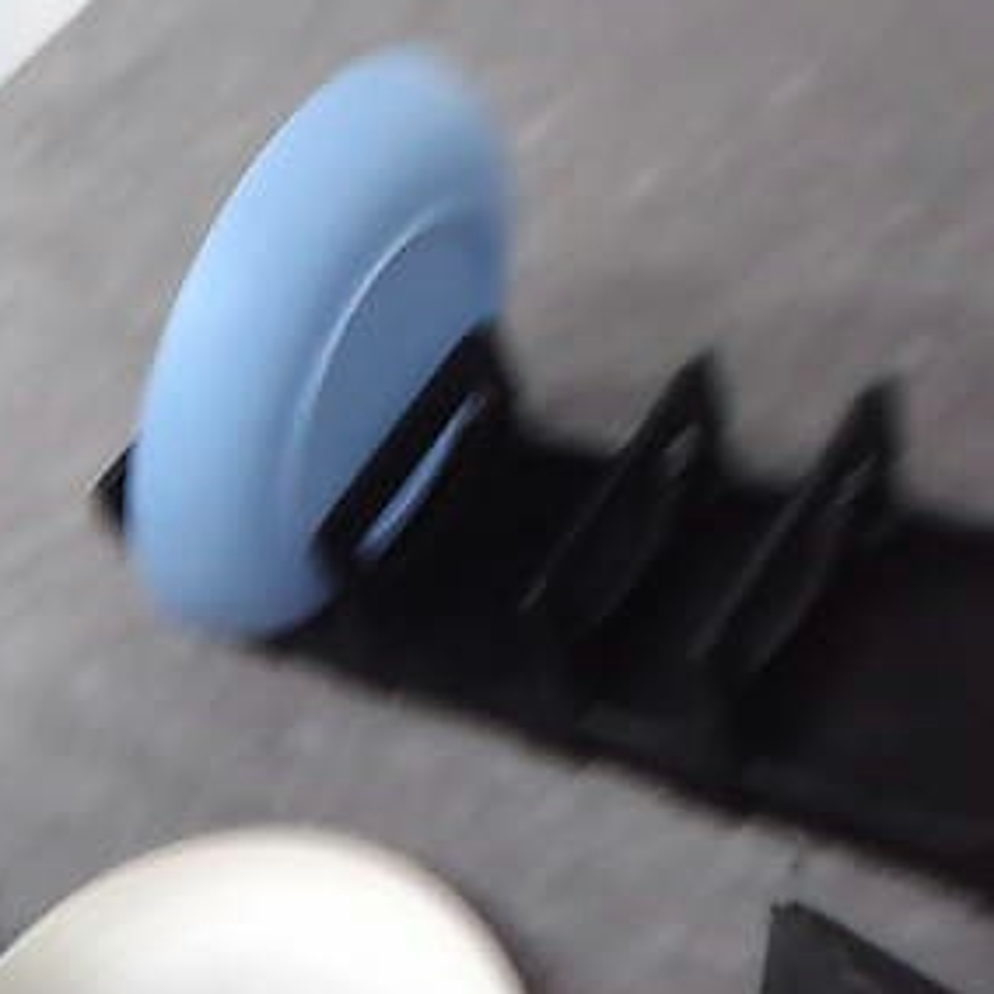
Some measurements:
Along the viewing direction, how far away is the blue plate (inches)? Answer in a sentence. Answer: The range from the camera to the blue plate is 17.3 inches.
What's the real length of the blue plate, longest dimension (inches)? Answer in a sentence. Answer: Measured along its longest side, the blue plate is about 7.0 inches.
